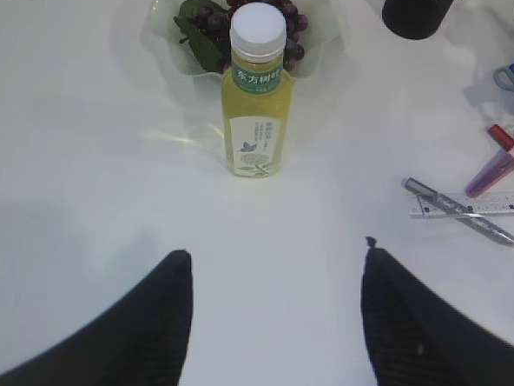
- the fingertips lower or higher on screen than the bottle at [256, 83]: lower
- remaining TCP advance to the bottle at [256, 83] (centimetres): 23.2
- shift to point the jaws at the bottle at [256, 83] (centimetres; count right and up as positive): [-1.4, +1.4]
